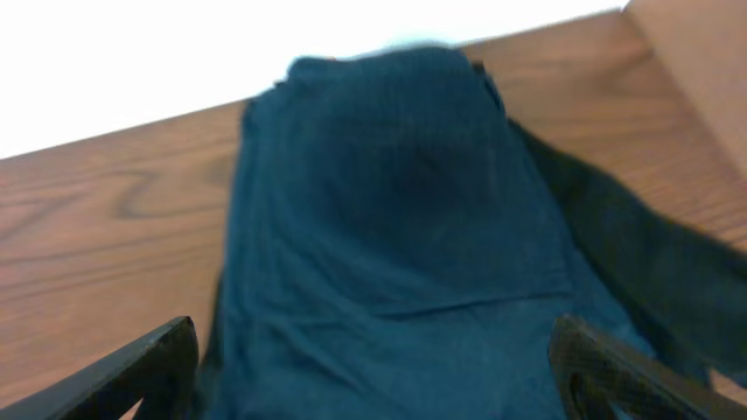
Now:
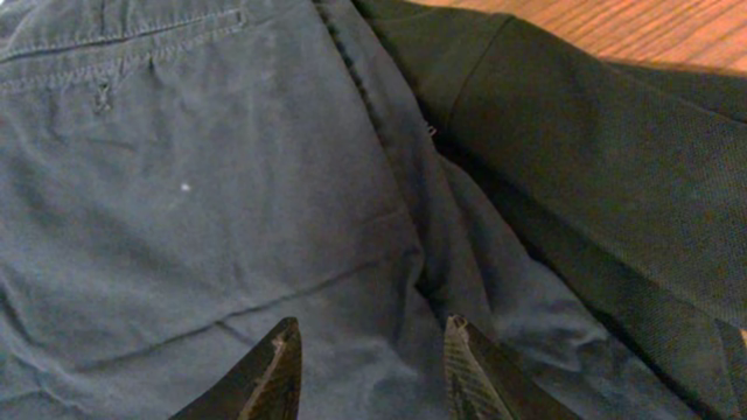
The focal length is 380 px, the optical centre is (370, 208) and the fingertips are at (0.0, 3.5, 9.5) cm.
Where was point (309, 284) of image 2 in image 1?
[520, 294]
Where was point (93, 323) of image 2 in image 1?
[383, 293]
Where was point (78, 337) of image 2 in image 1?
[373, 298]
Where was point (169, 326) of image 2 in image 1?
[432, 302]
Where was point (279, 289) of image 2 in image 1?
[502, 294]
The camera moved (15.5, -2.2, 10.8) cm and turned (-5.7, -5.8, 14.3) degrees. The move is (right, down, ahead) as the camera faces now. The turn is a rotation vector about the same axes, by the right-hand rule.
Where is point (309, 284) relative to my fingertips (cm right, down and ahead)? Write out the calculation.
Match in image 1: (520, 294)
Lens distortion: small
With the camera's turn undone = (520, 294) rotated by (5.7, 5.8, -14.3) degrees = (577, 213)
Parallax in x = 577 − 309 = 268 px
Pixels from centre = 577 − 370 = 207 px
Depth = (focal length × move right − pixels from centre × move ahead) / parallax = (380 × 15.5 − 207 × 10.8) / 268 = (5890 − 2235.6) / 268 = 3654.4 / 268 = 13.6 cm
Right of the camera = (x − centre x) × depth / focal length = (309 − 370) × 13.6 / 380 = -2.2 cm
Down from the camera = (y − centre y) × depth / focal length = (284 − 208) × 13.6 / 380 = 2.7 cm
Offset = (right, down, depth) − fingertips = (-2.2, 2.7, 13.6) − (0.0, 3.5, 9.5) = (-2.2, -0.8, 4.1) cm
Would closing now pinch that exact spot? no
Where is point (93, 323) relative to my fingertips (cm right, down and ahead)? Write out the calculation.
Match in image 1: (383, 293)
Lens distortion: small
With the camera's turn undone = (383, 293) rotated by (5.7, 5.8, -14.3) degrees = (437, 245)
Parallax in x = 437 − 93 = 344 px
Pixels from centre = 437 − 370 = 67 px
Depth = (focal length × move right − pixels from centre × move ahead) / parallax = (380 × 15.5 − 67 × 10.8) / 344 = (5890 − 723.6) / 344 = 5166.4 / 344 = 15.0 cm
Right of the camera = (x − centre x) × depth / focal length = (93 − 370) × 15.0 / 380 = -10.9 cm
Down from the camera = (y − centre y) × depth / focal length = (323 − 208) × 15.0 / 380 = 4.5 cm
Offset = (right, down, depth) − fingertips = (-10.9, 4.5, 15.0) − (0.0, 3.5, 9.5) = (-10.9, 1.0, 5.5) cm
Would closing now pinch that exact spot? no
